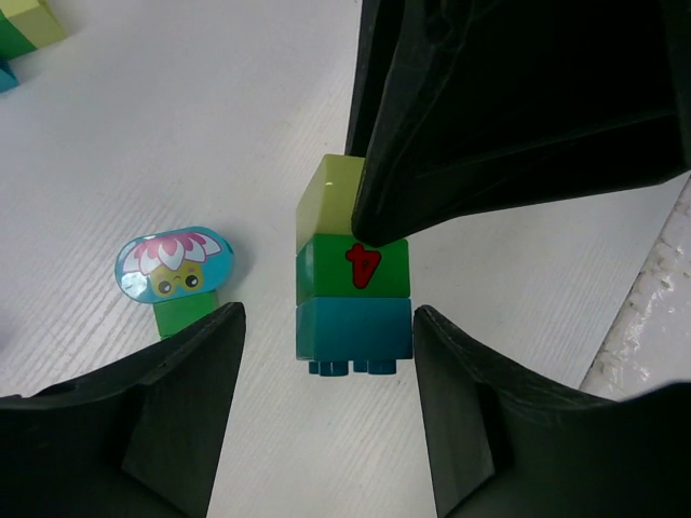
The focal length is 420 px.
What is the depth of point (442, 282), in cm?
29.3
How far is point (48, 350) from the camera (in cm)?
25.2
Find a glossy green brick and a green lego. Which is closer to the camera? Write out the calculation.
Glossy green brick: at (325, 270), depth ≈ 12.6 cm
Green lego: at (176, 313), depth ≈ 23.5 cm
Depths: 12.6 < 23.5
Closer to the camera: glossy green brick
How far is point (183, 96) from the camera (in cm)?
27.1
